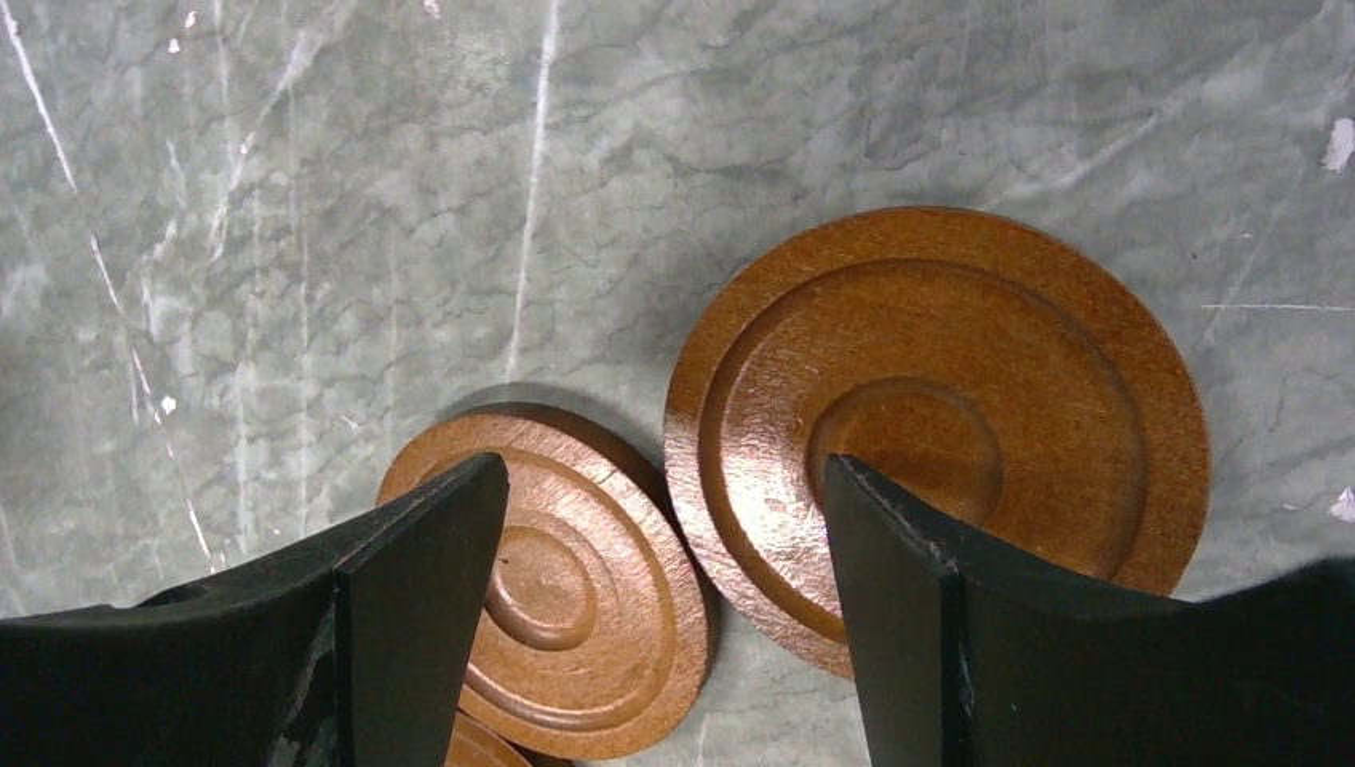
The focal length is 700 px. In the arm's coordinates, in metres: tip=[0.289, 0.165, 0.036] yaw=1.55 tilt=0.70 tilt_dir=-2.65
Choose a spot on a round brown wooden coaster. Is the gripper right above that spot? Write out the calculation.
Round brown wooden coaster: pixel (924, 342)
Spot straight below the gripper: (691, 443)
Offset right in the picture ≈ 0.049 m
Offset up in the picture ≈ 0.028 m
Picture right, in the arm's axes = (cos(yaw), sin(yaw)) = (cos(1.55), sin(1.55)) = (0.021, 1.000)
Picture up, in the arm's axes = (-sin(yaw), cos(yaw)) = (-1.000, 0.021)
Move = offset right * picture right + offset up * picture up = 0.049 * (0.021, 1.000) + 0.028 * (-1.000, 0.021) = (-0.027, 0.050) m
New position = tip + move = (0.289, 0.165) + (-0.027, 0.050) = (0.262, 0.215) m
Length of the move = sqrt((-0.027)^2 + 0.050^2) = 0.057 m
Lined up (within 0.02 m)? 0.057 >= 0.02, so no
